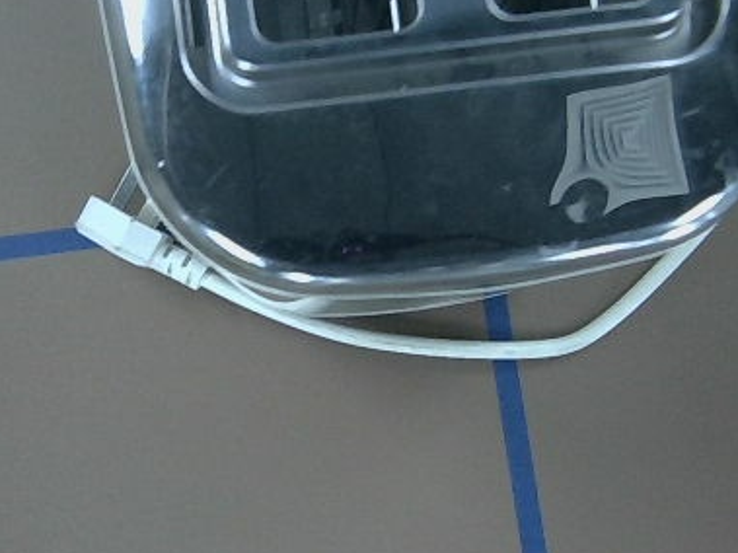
Q1. How far is the spot at (688,374) from where the picture was taken?
A1. 387 millimeters.

Q2. Could you work out the distance between the chrome toaster at (468,172) and the spot at (160,209)? (Use "None" if it's out of view.)
A2. 69 millimeters.

Q3. Guess how far the spot at (119,234) is from the lens.
A3. 351 millimeters.

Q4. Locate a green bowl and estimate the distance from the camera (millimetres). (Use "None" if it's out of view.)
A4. None

